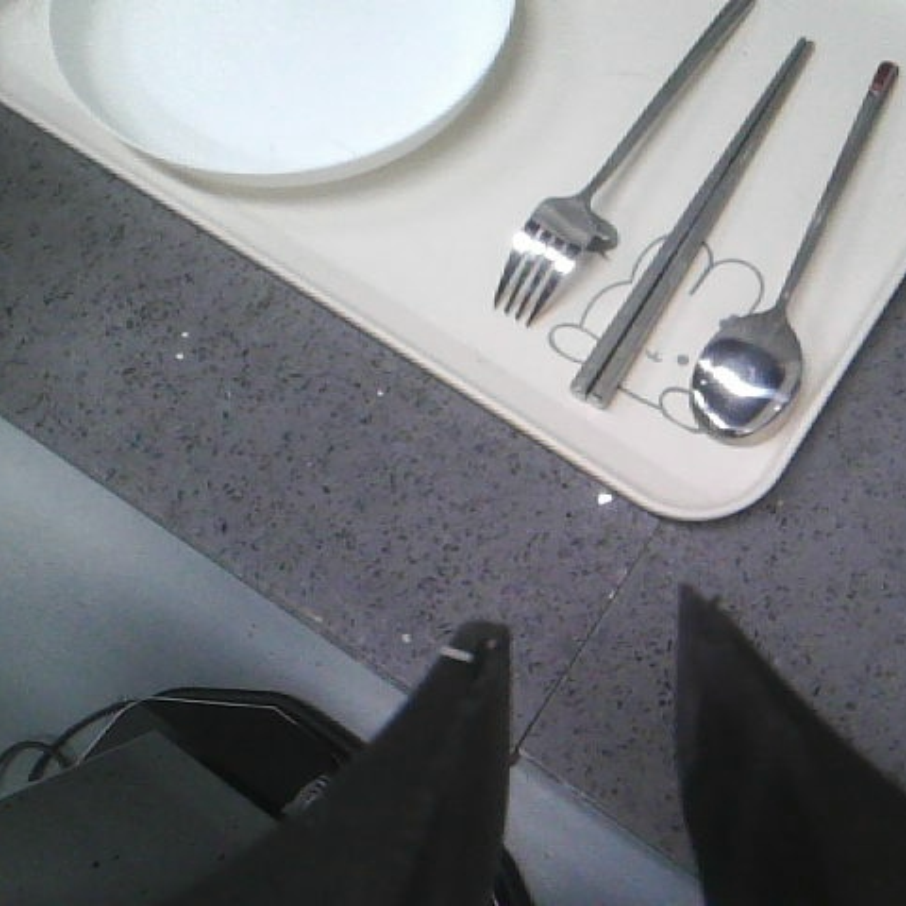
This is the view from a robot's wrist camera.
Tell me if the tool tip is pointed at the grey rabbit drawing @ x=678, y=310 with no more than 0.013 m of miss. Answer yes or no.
No
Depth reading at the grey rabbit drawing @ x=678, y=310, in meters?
0.345 m
